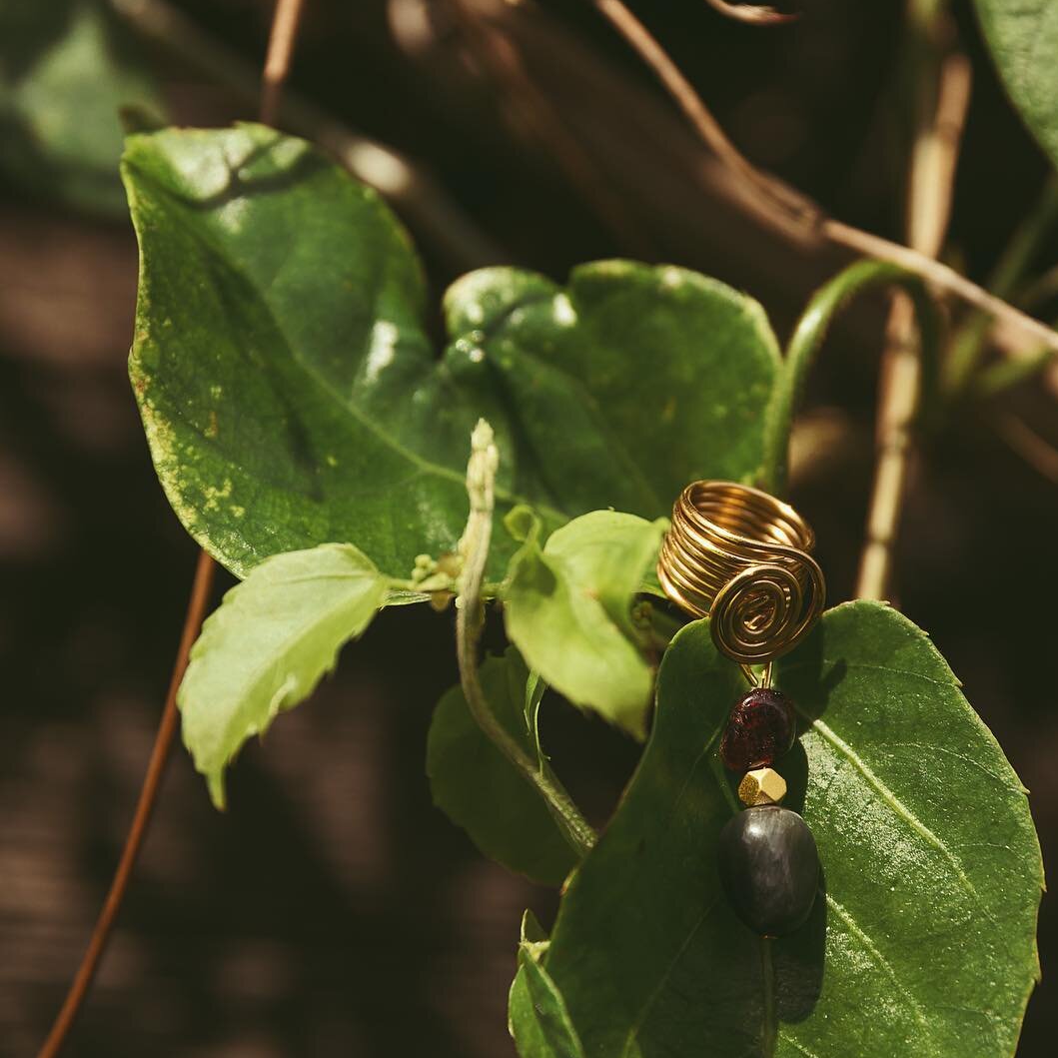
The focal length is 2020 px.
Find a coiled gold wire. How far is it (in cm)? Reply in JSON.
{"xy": [743, 569], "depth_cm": 13.1}
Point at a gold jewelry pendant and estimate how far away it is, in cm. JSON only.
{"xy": [752, 628], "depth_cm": 13.4}
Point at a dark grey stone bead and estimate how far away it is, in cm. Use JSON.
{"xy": [770, 868], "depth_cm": 12.8}
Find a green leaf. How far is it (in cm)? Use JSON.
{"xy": [817, 1014], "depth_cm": 13.4}
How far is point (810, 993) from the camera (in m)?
0.134
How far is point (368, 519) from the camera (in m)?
0.143
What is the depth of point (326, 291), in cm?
14.8
